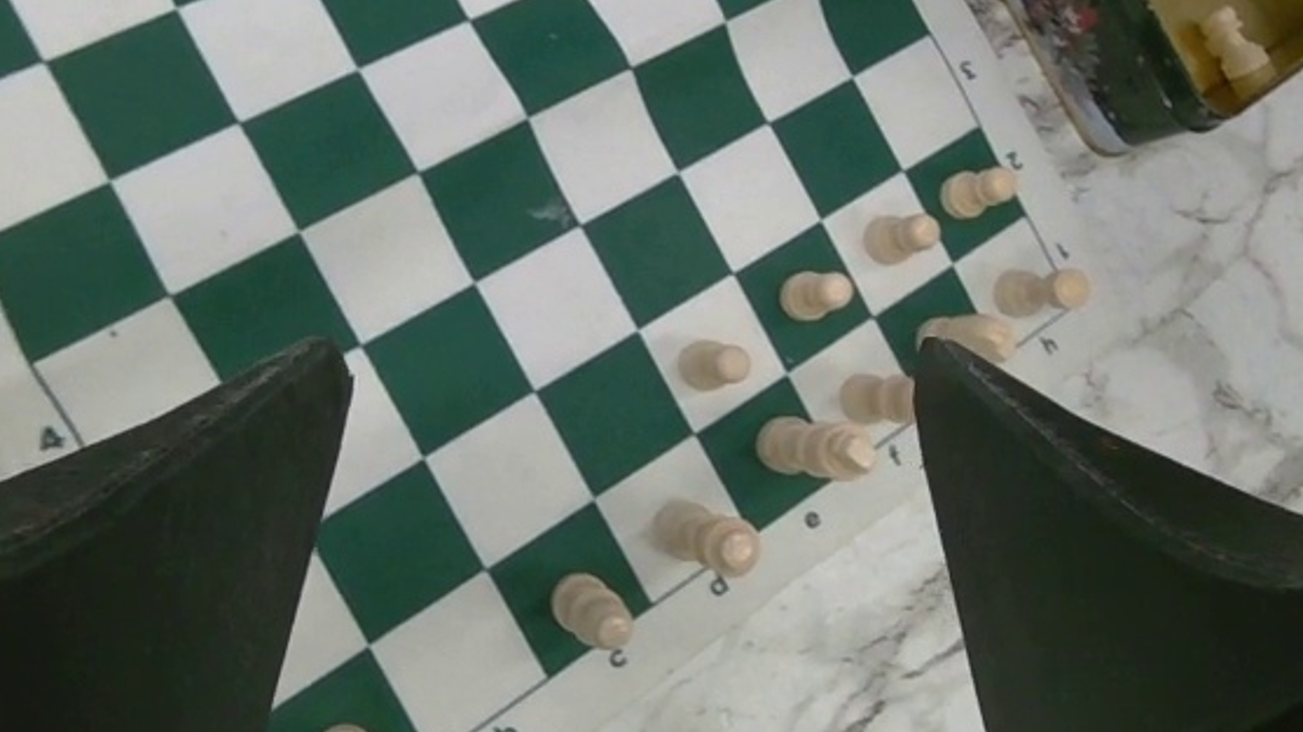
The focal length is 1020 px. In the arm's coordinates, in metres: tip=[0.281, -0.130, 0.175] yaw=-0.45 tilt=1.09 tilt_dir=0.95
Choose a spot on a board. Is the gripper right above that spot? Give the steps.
Board: pixel (359, 3)
Spot straight below the gripper: (474, 394)
Error right in the image ≈ -0.040 m
Error up in the image ≈ 0.115 m
Image right, in the arm's axes = (cos(yaw), sin(yaw)) = (cos(-0.45), sin(-0.45)) = (0.900, -0.435)
Image up, in the arm's axes = (-sin(yaw), cos(yaw)) = (0.435, 0.900)
Move = error right × image right + error up × image up = -0.040 × (0.900, -0.435) + 0.115 × (0.435, 0.900) = (0.014, 0.121) m
Target = tip + move = (0.281, -0.130) + (0.014, 0.121) = (0.295, -0.009) m
Length of the move = √(0.014² + 0.121²) = 0.122 m
Lined up (within 0.02 m)? 0.122 ≥ 0.02, so no
